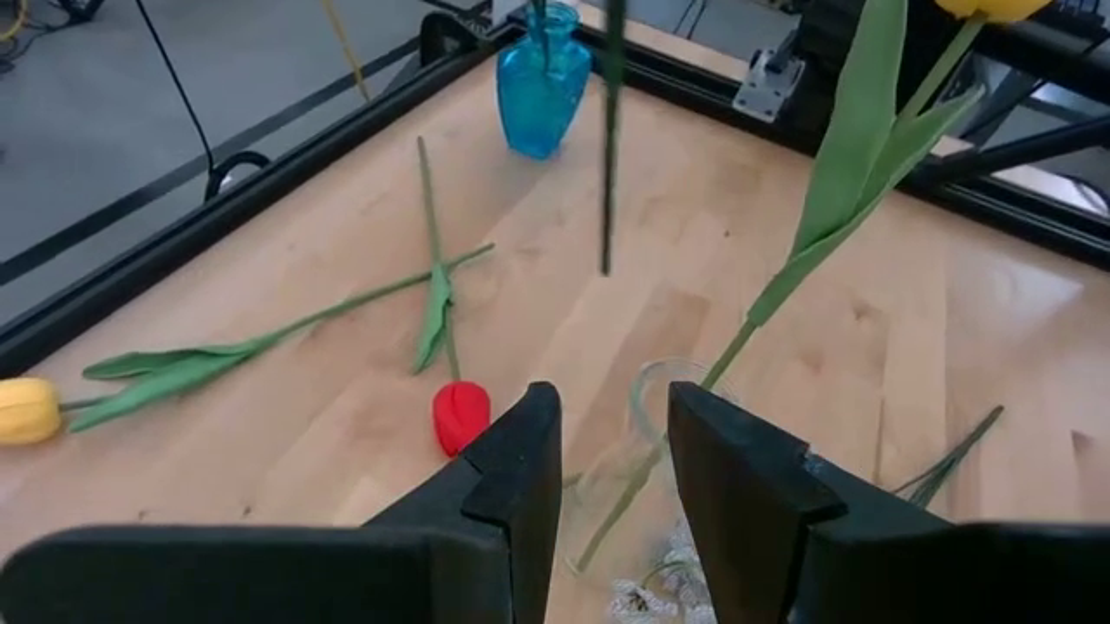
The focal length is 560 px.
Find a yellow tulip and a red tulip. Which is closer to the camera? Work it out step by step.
Yellow tulip: pixel (28, 397), depth ≈ 29.6 cm
Red tulip: pixel (460, 404), depth ≈ 33.1 cm
Depths: 29.6 < 33.1
Answer: yellow tulip
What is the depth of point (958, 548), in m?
0.039
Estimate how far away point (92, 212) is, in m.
1.586
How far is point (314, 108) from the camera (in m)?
2.067
